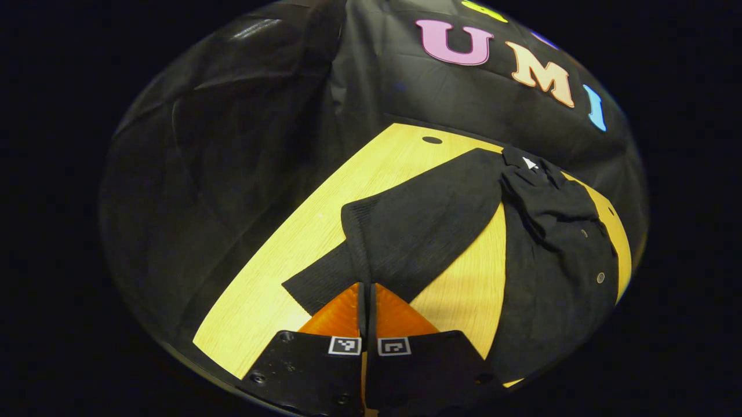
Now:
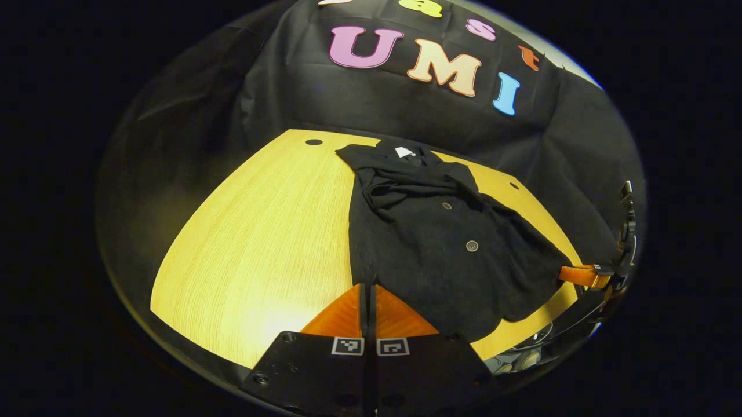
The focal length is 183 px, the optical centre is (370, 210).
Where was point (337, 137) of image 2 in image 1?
[453, 137]
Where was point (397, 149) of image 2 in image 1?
[524, 159]
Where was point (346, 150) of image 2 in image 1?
[474, 153]
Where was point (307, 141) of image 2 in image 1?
[424, 138]
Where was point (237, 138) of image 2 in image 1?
[329, 128]
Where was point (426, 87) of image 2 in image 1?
[532, 93]
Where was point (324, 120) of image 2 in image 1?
[428, 117]
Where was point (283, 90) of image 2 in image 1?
[379, 81]
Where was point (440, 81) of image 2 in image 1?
[544, 87]
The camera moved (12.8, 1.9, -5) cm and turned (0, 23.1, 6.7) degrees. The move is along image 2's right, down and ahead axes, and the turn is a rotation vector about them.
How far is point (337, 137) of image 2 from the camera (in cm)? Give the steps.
In image 1: (453, 137)
Lens distortion: too large to triangulate
Depth by eye ≈ 57.1 cm
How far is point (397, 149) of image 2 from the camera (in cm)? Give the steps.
In image 1: (524, 159)
Lens distortion: too large to triangulate
Depth by eye ≈ 50.8 cm
